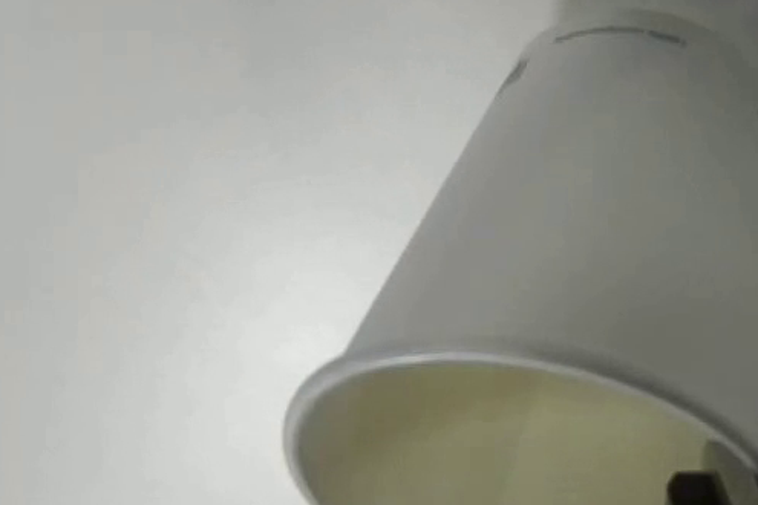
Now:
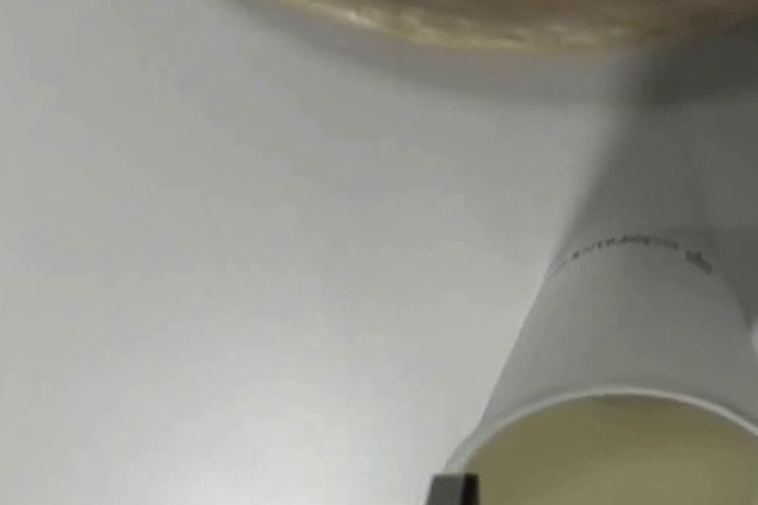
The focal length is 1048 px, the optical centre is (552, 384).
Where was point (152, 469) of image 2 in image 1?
[77, 253]
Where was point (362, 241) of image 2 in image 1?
out of view
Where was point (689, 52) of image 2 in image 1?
out of view
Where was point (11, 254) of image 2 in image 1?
out of view
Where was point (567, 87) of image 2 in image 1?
out of view
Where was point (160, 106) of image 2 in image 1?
out of view
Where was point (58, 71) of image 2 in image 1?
out of view
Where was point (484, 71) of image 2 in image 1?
out of view
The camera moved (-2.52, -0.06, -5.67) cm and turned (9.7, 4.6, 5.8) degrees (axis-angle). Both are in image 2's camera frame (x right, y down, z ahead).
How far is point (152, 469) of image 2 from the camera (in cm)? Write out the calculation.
Same point in image 1: (77, 253)
Lens distortion: small
Corrected for the turn = (77, 253) rotated by (-9.7, -4.6, -5.8) degrees = (-29, 484)
Shift in x = -29 - 152 = -181 px
Pixels from centre = -29 - 552 = -581 px
Depth = (focal length × move right - pixels from centre × move ahead) / shift = (1048 × (-2.52) - (-581) × (-5.67)) / (-181) = (-2640.96 - 3294.27) / (-181) = -5935.23 / (-181) = 32.8 cm
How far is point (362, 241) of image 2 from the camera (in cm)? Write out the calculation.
Same point in image 1: out of view, so can't triangulate
Estimated depth ≈ 27.7 cm
